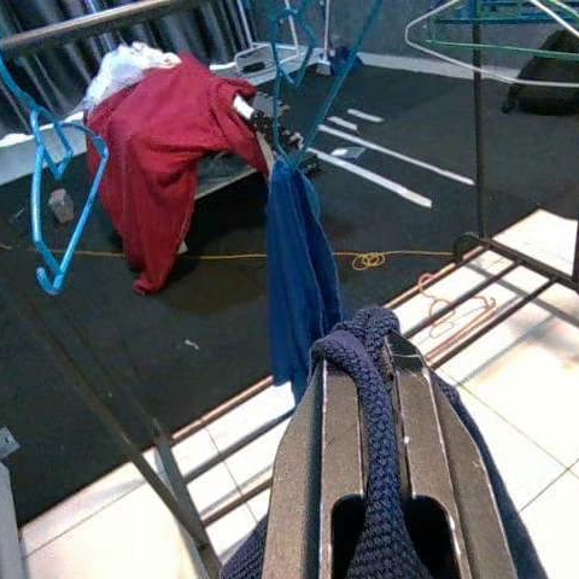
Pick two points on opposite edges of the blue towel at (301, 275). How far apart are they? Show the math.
Actual size ≈ 10.8 cm
Edge pixels: (268, 276), (337, 275)
Size in pixels = √((337 - 268)² + (276 - 275)²) = 69 px
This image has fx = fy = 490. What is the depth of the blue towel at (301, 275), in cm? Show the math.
Distance from the camera = focal length · actual size / size in pixels = 490 · 10.8 / 69 = 76.7 cm
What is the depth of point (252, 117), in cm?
156.3
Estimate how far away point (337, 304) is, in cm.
76.1
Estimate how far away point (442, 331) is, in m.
1.310
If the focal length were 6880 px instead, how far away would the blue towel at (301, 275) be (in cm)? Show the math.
Distance from the camera = focal length · actual size / size in pixels = 6880 · 10.8 / 69 = 1076.9 cm
